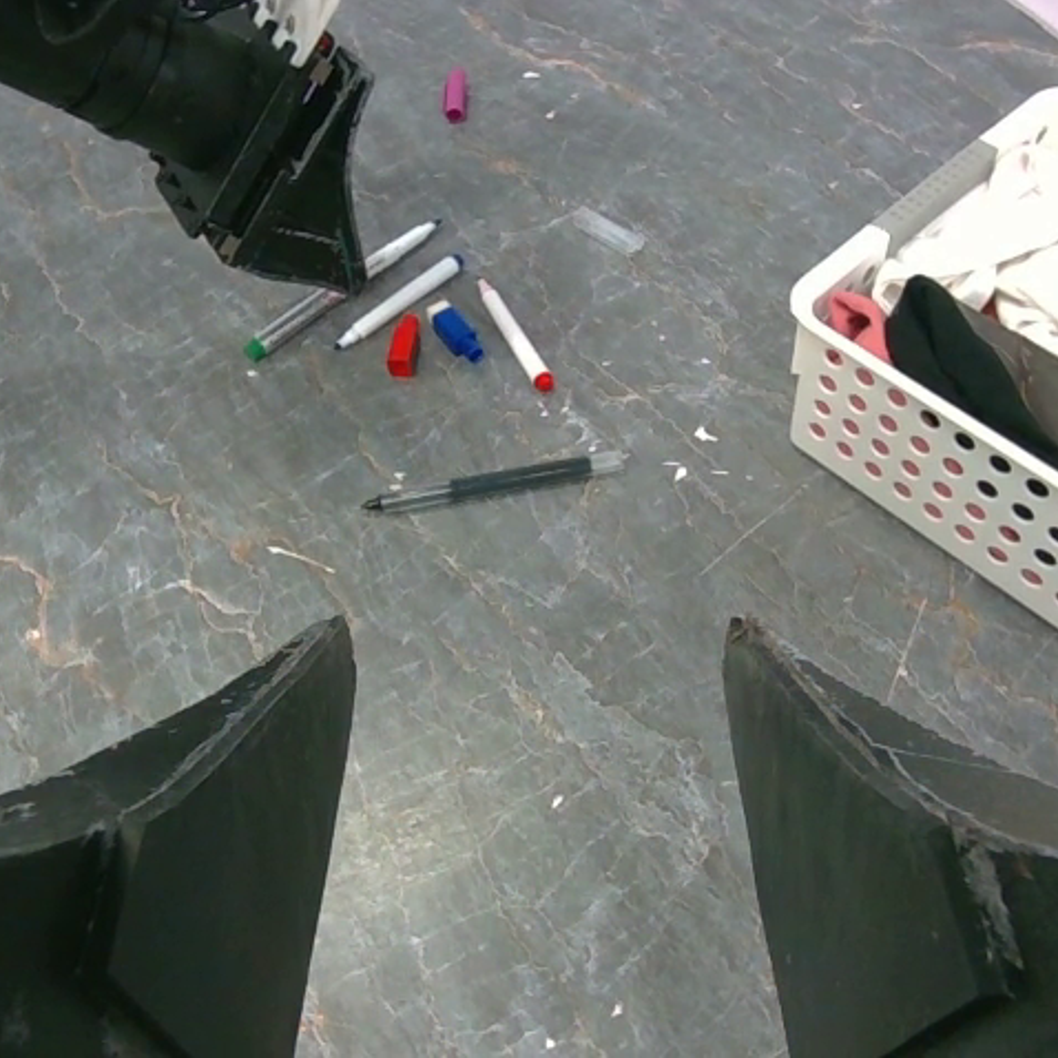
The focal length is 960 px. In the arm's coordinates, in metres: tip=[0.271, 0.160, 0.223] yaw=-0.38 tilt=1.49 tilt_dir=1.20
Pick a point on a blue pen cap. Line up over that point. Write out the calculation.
Blue pen cap: at (452, 328)
Going straight down, the gripper lands at: (562, 932)
Gap right in the picture ≈ -0.053 m
Gap up in the picture ≈ 0.279 m
Picture right, in the arm's axes = (cos(yaw), sin(yaw)) = (cos(-0.38), sin(-0.38)) = (0.929, -0.371)
Picture up, in the arm's axes = (-sin(yaw), cos(yaw)) = (0.371, 0.929)
Move = gap right × picture right + gap up × picture up = -0.053 × (0.929, -0.371) + 0.279 × (0.371, 0.929) = (0.054, 0.279) m
Goal = tip + move = (0.271, 0.160) + (0.054, 0.279) = (0.325, 0.439) m
Length of the move = √(0.054² + 0.279²) = 0.284 m
Lined up to begin with (within 0.02 m)? 0.284 ≥ 0.02, so no
